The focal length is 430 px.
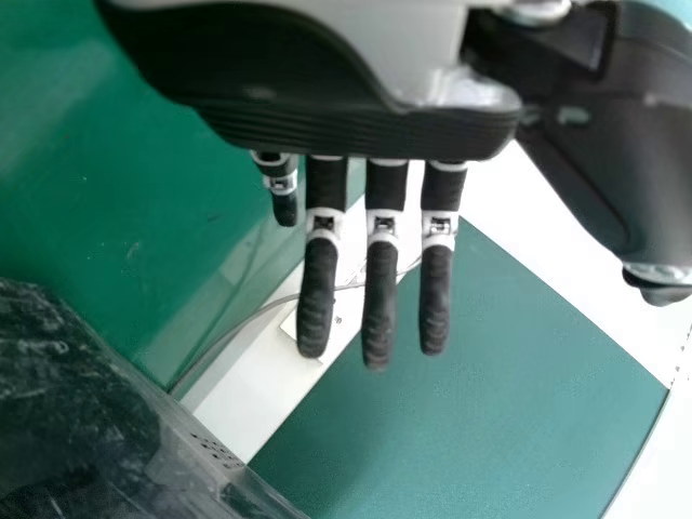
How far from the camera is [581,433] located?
0.444 meters

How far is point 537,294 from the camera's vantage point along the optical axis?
0.499 m

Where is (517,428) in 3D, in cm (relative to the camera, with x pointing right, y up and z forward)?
(18.6, -20.7, 44.0)

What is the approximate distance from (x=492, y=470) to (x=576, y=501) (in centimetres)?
13.1

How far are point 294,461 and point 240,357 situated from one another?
0.410ft

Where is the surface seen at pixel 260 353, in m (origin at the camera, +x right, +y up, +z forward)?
(-0.100, -0.111, 0.435)

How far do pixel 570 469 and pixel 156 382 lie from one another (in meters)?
0.469

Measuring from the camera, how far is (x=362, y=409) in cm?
43.7

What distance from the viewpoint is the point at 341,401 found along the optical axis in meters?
0.438

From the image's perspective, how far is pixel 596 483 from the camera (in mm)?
429

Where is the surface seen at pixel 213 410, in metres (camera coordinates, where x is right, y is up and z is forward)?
(-0.147, -0.169, 0.409)

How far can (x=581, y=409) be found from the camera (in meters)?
0.453

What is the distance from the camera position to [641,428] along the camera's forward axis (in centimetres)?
45.4

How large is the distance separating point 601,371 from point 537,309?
122mm

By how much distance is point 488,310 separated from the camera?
48.3cm

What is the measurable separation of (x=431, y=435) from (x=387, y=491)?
0.257 ft

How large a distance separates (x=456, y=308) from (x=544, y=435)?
18.7cm

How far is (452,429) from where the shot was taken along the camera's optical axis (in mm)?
436
